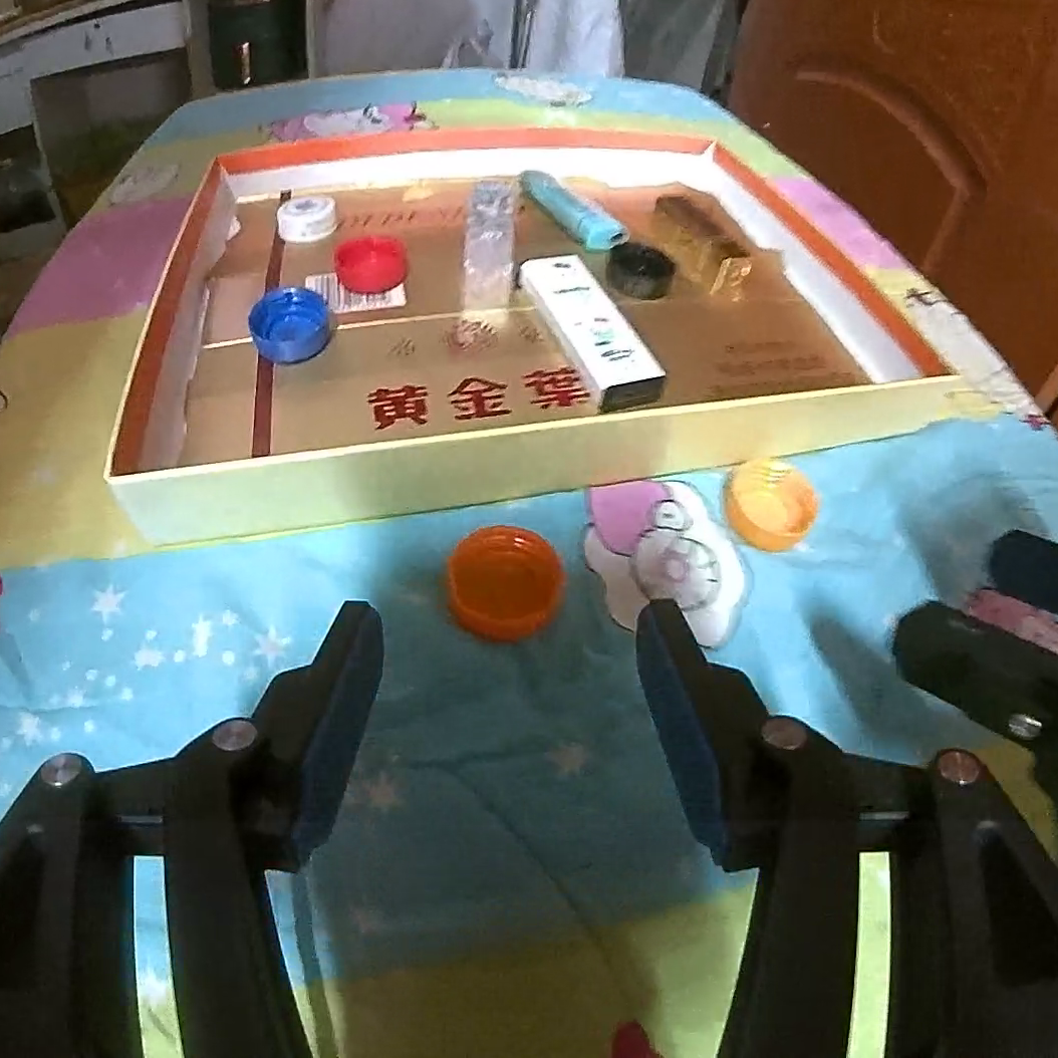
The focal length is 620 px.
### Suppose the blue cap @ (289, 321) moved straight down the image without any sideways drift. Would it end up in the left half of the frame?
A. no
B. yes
B

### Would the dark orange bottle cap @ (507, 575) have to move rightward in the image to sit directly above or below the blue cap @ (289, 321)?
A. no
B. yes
A

